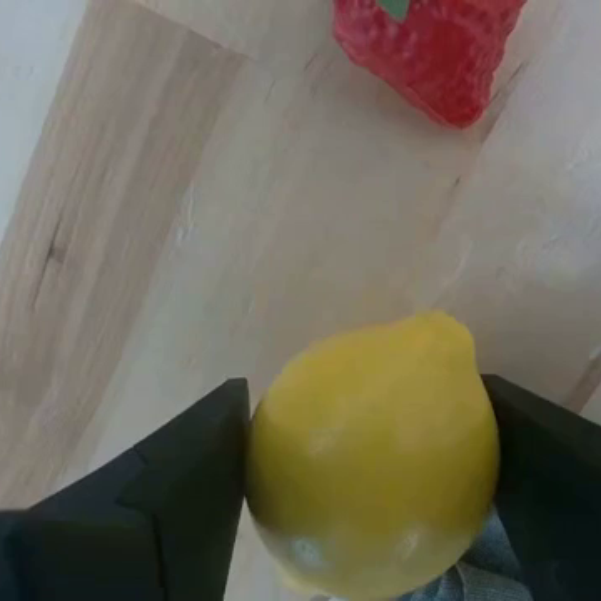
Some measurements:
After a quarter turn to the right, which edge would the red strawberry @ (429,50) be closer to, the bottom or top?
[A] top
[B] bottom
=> B
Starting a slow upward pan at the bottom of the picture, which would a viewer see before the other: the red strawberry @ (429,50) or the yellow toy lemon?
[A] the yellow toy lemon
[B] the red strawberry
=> A
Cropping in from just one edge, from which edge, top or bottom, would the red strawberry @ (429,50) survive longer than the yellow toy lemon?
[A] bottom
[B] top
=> A
